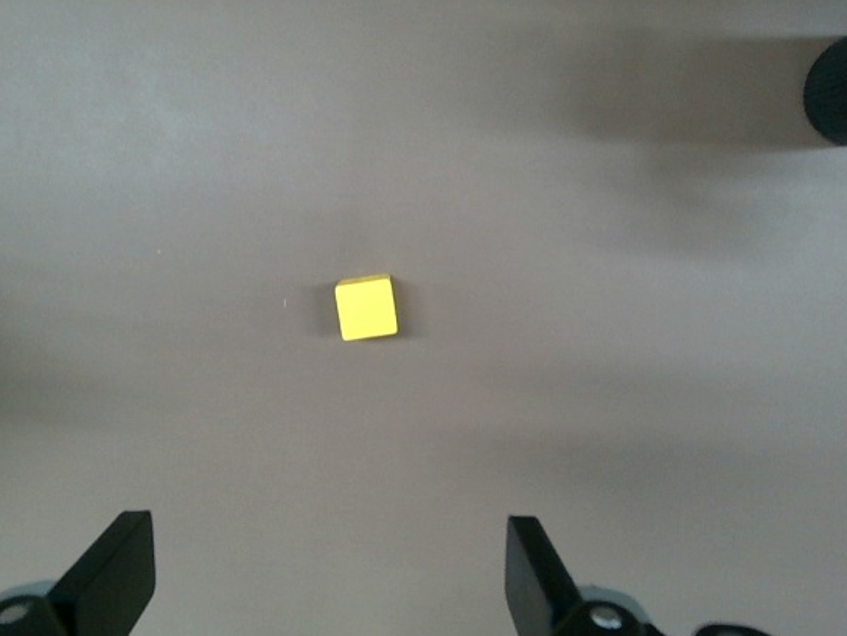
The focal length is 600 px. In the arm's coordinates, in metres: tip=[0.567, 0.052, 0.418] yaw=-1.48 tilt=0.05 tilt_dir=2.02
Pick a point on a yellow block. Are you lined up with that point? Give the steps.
Yellow block: at (365, 300)
Spot straight below the gripper: (377, 324)
Gap right in the image: about -0.010 m
Gap up in the image: about 0.021 m
Image right, in the arm's axes = (cos(yaw), sin(yaw)) = (cos(-1.48), sin(-1.48)) = (0.091, -0.996)
Image up, in the arm's axes = (-sin(yaw), cos(yaw)) = (0.996, 0.091)
Move = gap right * image right + gap up * image up = -0.010 * (0.091, -0.996) + 0.021 * (0.996, 0.091) = (0.020, 0.012) m
Goal = tip + move = (0.567, 0.052) + (0.020, 0.012) = (0.587, 0.064) m
Length of the move = sqrt(0.020^2 + 0.012^2) = 0.023 m
Lined up (within 0.02 m)? 0.023 >= 0.02, so no
